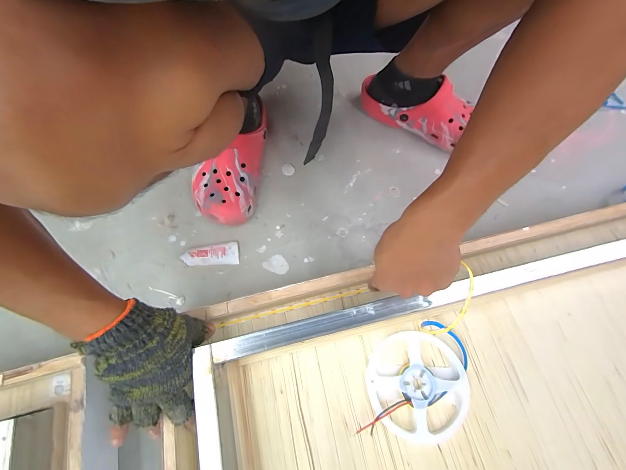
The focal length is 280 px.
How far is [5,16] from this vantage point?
0.349ft

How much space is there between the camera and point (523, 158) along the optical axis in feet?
0.68

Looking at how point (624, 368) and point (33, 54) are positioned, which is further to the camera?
point (624, 368)

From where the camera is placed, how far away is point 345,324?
32.8cm

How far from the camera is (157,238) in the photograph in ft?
1.53

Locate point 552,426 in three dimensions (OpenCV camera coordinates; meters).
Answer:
(0.298, 0.238, 0.346)

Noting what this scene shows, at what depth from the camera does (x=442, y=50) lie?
1.261 ft

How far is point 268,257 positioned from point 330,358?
0.18 meters

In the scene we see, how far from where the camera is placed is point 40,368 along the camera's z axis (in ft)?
1.09

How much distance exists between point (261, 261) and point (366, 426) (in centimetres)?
26.7

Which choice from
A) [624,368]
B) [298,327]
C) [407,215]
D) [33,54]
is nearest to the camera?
[33,54]

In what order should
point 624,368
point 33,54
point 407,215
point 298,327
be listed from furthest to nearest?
1. point 624,368
2. point 298,327
3. point 407,215
4. point 33,54

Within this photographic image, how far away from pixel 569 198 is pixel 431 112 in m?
0.28

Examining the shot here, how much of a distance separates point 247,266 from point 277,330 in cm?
15.0

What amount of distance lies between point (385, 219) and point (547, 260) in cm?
24.6

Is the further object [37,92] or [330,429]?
[330,429]

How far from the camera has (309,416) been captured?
354 mm

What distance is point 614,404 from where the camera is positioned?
0.35 metres

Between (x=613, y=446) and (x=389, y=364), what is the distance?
27.7 centimetres

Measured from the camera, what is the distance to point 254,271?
1.466 feet

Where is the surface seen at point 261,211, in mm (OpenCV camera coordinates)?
(-89, -41, 481)

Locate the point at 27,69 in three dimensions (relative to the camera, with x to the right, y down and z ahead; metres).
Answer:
(-0.113, -0.066, 0.110)

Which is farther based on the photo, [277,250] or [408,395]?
[277,250]
